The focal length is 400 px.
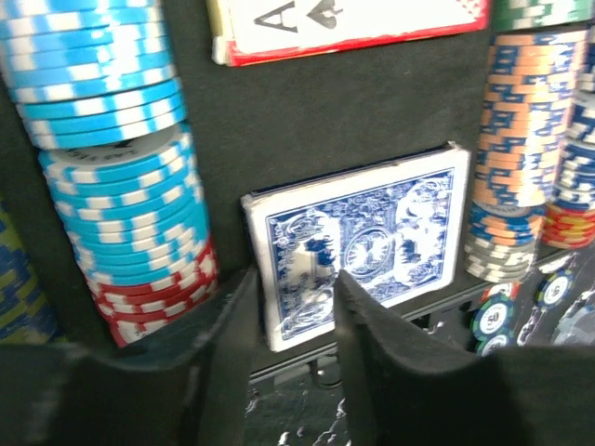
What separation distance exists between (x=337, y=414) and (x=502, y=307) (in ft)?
0.488

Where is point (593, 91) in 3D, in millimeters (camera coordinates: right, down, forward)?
(129, -57, 172)

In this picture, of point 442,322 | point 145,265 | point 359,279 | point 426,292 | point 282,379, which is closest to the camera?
point 145,265

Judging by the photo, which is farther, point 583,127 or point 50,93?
point 583,127

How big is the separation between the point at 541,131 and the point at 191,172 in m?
0.132

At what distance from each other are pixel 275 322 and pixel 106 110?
94 millimetres

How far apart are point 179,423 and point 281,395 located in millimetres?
192

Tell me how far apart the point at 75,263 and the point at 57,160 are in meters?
0.034

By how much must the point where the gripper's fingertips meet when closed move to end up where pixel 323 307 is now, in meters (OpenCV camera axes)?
(0.012, 0.014, 0.009)

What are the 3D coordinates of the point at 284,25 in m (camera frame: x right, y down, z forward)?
(-0.004, -0.053, 0.109)

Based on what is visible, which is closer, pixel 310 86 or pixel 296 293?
pixel 310 86

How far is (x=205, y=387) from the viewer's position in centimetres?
9.4

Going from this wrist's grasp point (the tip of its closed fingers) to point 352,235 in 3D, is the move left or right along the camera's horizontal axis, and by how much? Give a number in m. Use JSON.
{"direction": "right", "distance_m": 0.022}

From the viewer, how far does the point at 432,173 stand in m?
0.153

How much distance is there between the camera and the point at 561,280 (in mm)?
333

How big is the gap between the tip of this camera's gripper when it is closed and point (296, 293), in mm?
7

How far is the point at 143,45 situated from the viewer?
9.4cm

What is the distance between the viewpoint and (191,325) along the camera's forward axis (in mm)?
88

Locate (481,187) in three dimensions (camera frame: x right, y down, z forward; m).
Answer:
(0.079, -0.015, 0.172)

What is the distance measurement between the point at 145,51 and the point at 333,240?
0.085 meters

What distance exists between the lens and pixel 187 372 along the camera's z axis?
0.258 ft

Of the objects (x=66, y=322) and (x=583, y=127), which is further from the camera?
(x=583, y=127)

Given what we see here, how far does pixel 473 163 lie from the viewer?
0.555 ft

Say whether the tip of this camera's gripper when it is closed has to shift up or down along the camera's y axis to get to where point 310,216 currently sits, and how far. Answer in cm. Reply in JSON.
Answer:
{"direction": "up", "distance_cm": 2.2}

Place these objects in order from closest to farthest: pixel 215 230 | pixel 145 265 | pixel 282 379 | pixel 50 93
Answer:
pixel 50 93 → pixel 145 265 → pixel 215 230 → pixel 282 379

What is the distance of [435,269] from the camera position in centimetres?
17.7

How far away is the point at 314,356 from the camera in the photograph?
0.177 m
